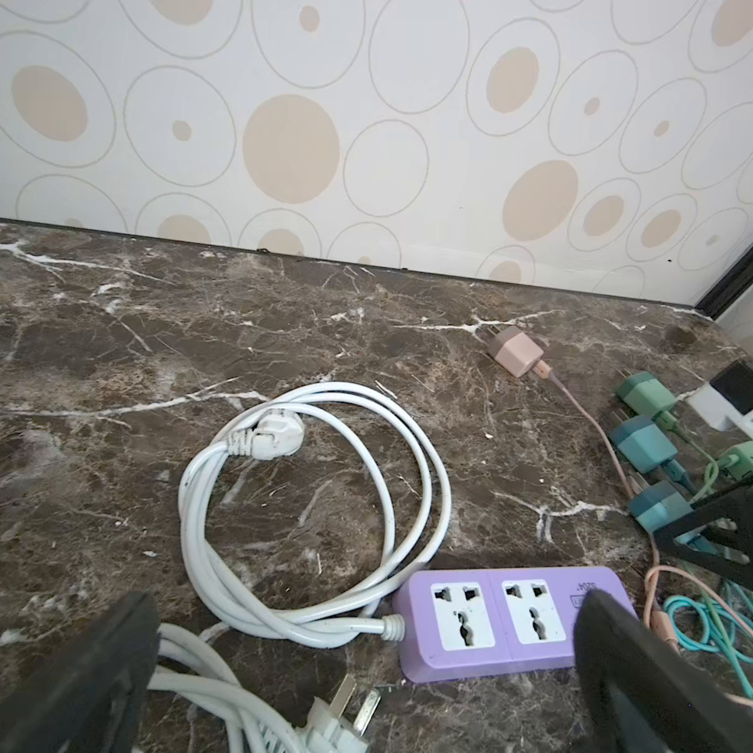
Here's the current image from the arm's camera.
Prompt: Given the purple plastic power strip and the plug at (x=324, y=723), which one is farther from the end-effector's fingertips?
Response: purple plastic power strip

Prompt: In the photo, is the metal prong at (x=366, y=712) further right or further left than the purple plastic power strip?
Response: left

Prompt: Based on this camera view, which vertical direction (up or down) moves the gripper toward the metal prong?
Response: down

